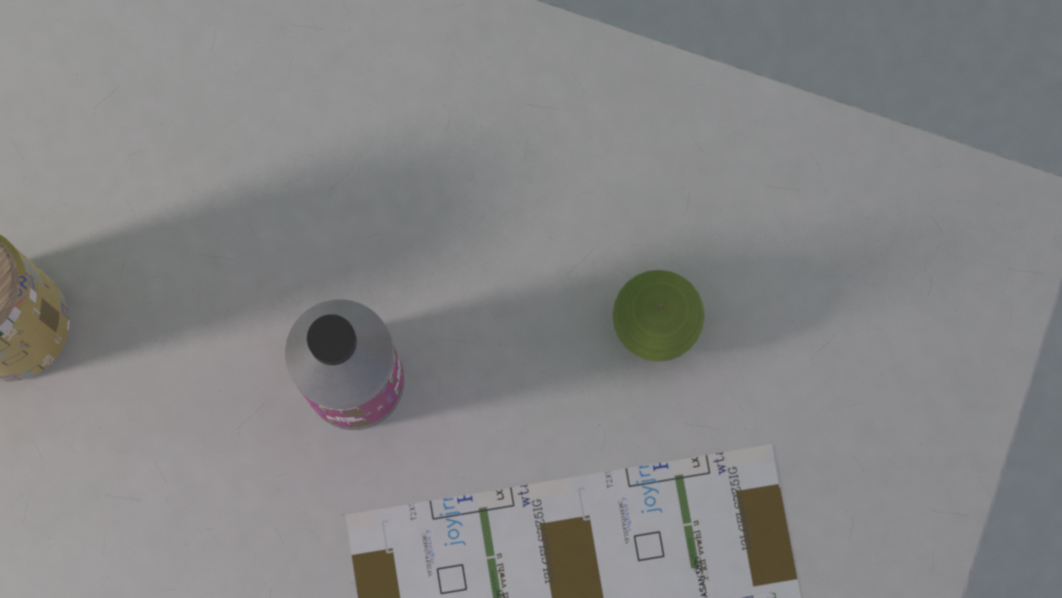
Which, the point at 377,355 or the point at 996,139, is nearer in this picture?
the point at 377,355

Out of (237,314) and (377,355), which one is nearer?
(377,355)

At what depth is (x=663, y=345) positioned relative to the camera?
4.767 ft

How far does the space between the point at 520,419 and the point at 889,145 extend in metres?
0.33

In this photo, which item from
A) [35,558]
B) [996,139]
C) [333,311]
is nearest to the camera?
[333,311]

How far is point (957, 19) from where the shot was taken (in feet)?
7.20

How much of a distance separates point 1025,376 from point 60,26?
0.73 metres

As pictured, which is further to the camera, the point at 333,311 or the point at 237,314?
the point at 237,314

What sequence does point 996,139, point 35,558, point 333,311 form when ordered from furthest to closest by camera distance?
point 996,139, point 35,558, point 333,311

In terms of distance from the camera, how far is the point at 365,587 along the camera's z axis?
1471 millimetres

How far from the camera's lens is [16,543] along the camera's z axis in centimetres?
147.9

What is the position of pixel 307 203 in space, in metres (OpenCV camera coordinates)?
(-0.158, -0.067, 1.523)

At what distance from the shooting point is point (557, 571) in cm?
147.2

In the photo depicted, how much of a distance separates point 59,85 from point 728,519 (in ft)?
1.85

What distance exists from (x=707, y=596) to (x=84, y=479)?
434mm

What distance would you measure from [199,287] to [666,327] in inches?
13.00

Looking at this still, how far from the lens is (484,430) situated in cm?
149.1

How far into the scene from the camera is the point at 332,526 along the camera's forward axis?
1.48m

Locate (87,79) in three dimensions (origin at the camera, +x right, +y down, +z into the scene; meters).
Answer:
(-0.316, -0.157, 1.542)

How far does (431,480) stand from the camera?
4.872 feet

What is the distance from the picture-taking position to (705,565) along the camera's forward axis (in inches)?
57.96

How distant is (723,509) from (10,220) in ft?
1.77

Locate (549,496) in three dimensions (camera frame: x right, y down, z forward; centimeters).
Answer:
(1.3, 13.5, 148.2)
